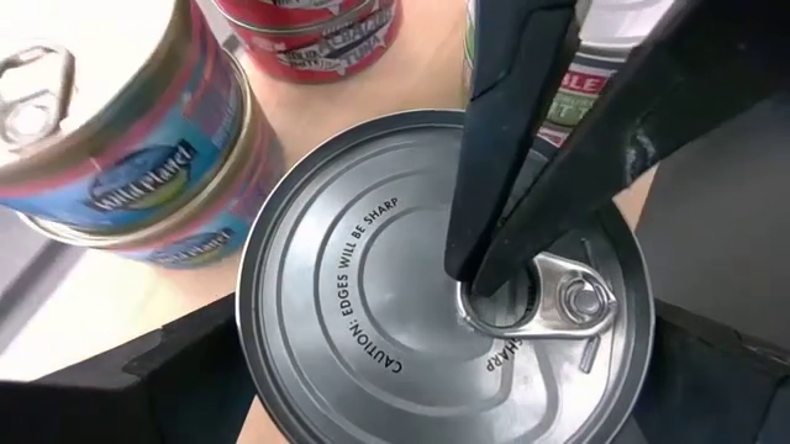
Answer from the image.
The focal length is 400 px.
How far should I advance the hand so its fingertips are level with the red-labelled tin @ (314, 54)?
0.088 m
Fingertips to the silver-lidded tin @ (377, 371): how far?
0.038 m
What's the distance from the claw tips to the silver pull-tab lid @ (37, 69)?
0.111 m
In the gripper's own coordinates, how far up or down is the red-labelled tin @ (314, 54) from its approach axis?
Up 0.066 m
